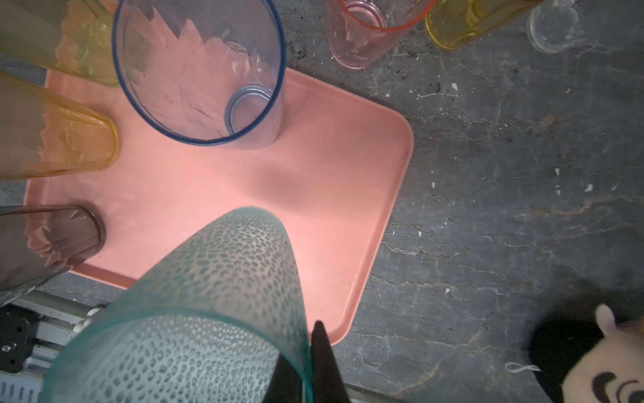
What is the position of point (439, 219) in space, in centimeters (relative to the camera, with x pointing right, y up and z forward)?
(16.0, -2.0, 27.2)

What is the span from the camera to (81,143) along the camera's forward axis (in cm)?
19.8

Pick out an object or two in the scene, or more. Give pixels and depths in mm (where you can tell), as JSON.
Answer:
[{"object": "salmon-pink tray", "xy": [331, 175], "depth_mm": 258}, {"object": "dimpled teal tumbler", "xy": [223, 272]}]

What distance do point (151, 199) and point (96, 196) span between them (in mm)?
61

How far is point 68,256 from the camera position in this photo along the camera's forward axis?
0.214m

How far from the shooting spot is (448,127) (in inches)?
10.23

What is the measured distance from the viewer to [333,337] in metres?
0.276

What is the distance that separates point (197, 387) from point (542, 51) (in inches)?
16.52

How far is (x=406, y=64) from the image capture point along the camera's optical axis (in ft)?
0.820

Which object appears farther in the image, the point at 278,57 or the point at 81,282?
the point at 81,282

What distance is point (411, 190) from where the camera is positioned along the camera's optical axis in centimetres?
26.7

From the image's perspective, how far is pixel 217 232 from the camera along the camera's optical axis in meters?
0.101

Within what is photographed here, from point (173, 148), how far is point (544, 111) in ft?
1.396

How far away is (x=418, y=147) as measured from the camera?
0.261 m

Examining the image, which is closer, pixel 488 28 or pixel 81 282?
pixel 488 28

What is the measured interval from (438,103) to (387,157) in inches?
3.24

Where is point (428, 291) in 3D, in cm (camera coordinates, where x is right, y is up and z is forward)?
(15.2, -10.5, 28.3)

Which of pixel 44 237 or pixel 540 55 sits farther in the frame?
pixel 540 55
